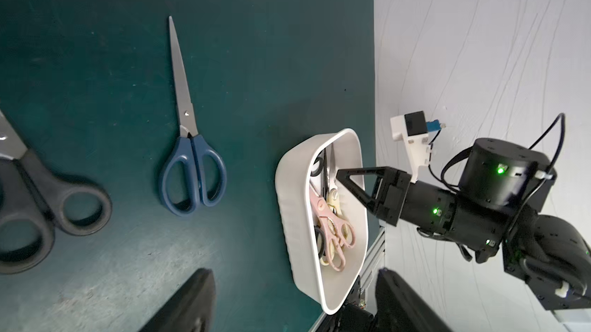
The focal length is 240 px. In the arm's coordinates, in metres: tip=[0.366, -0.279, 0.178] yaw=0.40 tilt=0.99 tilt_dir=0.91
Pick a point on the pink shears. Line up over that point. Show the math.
Pink shears: at (323, 218)
Spot straight below the gripper: (136, 209)
Offset right in the image ≈ 0.259 m
Offset up in the image ≈ -0.071 m
Image right, in the arm's axes = (cos(yaw), sin(yaw)) = (cos(0.40), sin(0.40)) = (0.921, 0.389)
Image up, in the arm's axes = (-sin(yaw), cos(yaw)) = (-0.389, 0.921)
Move = offset right × image right + offset up × image up = 0.259 × (0.921, 0.389) + (-0.071) × (-0.389, 0.921) = (0.266, 0.035) m
Goal = tip + move = (0.366, -0.279) + (0.266, 0.035) = (0.632, -0.244) m
Length of the move = √(0.266² + 0.035²) = 0.268 m
Lined up to begin with (within 0.02 m)? 0.268 ≥ 0.02, so no
